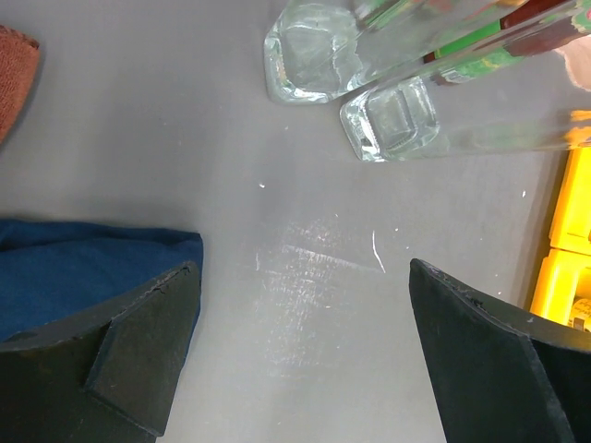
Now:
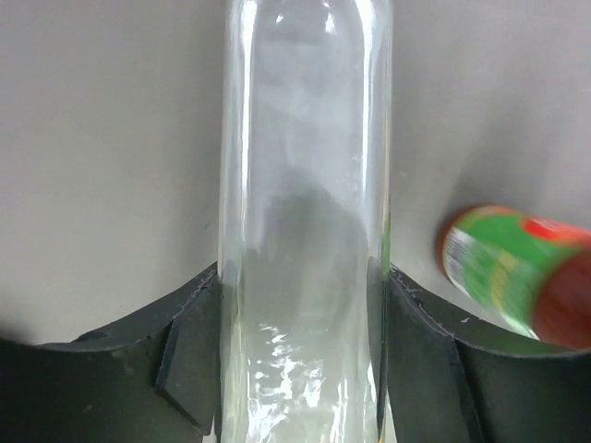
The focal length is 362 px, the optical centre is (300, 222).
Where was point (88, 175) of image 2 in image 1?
out of view
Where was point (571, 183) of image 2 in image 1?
out of view
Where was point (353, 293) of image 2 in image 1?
out of view
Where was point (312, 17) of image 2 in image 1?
out of view
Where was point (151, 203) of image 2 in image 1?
out of view
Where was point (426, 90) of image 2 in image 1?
out of view
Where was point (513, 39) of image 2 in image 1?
out of view
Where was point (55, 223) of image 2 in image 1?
out of view
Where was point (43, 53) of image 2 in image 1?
out of view
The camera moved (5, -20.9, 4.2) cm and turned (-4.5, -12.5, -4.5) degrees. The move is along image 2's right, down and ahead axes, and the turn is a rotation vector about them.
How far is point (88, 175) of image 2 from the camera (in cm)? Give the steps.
Match in image 1: out of view, so can't triangulate
Depth ≈ 18.9 cm
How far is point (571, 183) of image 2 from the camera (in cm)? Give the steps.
Match in image 1: out of view, so can't triangulate
Depth ≈ 21.7 cm
